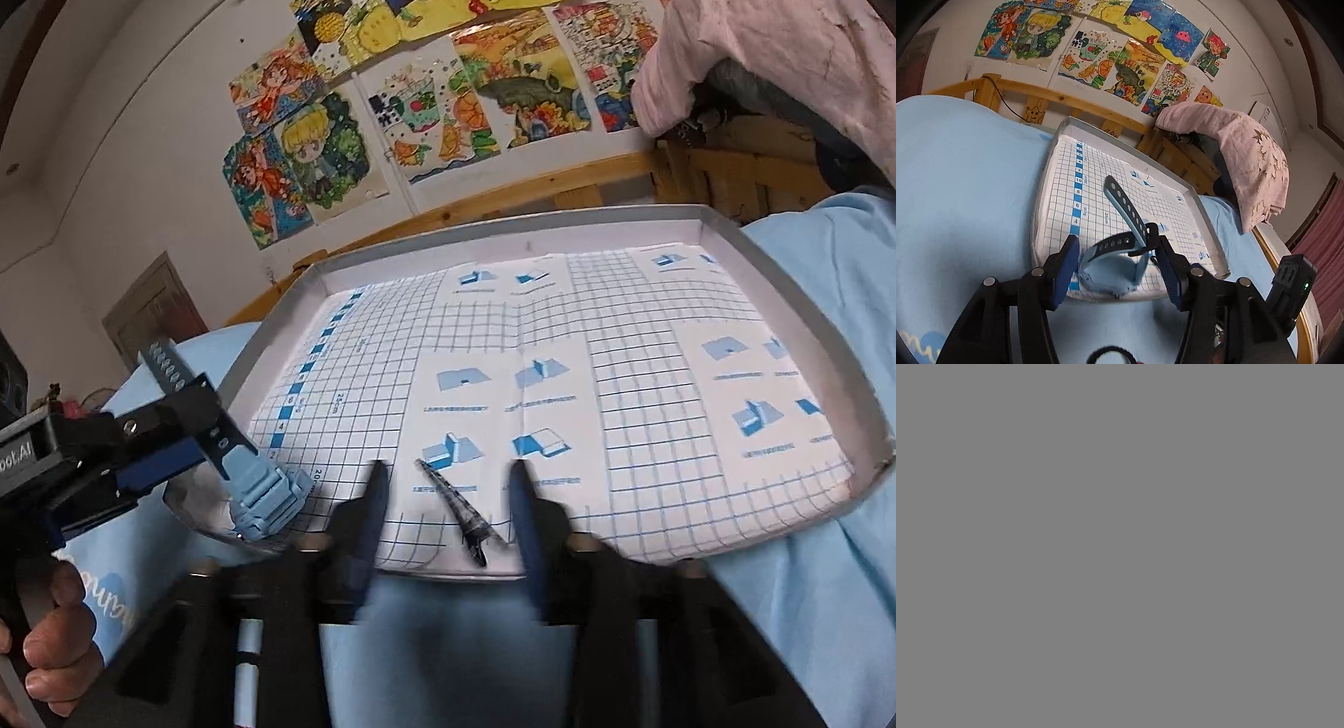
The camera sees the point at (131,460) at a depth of 3.5 in.
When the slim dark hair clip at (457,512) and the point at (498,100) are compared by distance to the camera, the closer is the slim dark hair clip at (457,512).
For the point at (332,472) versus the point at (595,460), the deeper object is the point at (332,472).
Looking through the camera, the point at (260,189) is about 38.3 in away.
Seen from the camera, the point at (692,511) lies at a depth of 4.2 in.
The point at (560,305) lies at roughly 8.5 in from the camera.
